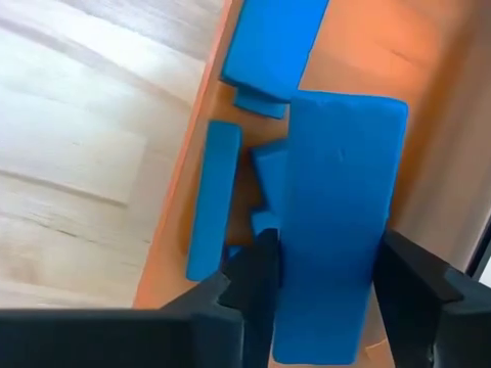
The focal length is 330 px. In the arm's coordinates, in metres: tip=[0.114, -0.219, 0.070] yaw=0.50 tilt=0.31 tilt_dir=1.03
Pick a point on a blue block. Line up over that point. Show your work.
Blue block: at (337, 221)
Spot straight below the gripper: (318, 242)
Offset right in the picture: about -0.003 m
Offset up in the picture: about 0.014 m
Picture right, in the arm's axes = (cos(yaw), sin(yaw)) = (cos(0.50), sin(0.50)) = (0.878, 0.479)
Picture up, in the arm's axes = (-sin(yaw), cos(yaw)) = (-0.479, 0.878)
Move = offset right * picture right + offset up * picture up = -0.003 * (0.878, 0.479) + 0.014 * (-0.479, 0.878) = (-0.009, 0.011) m
New position = tip + move = (0.114, -0.219) + (-0.009, 0.011) = (0.105, -0.208) m
Distance to move = sqrt((-0.009)^2 + 0.011^2) = 0.014 m
Lined up already (within 0.02 m)? 0.014 < 0.02, so yes
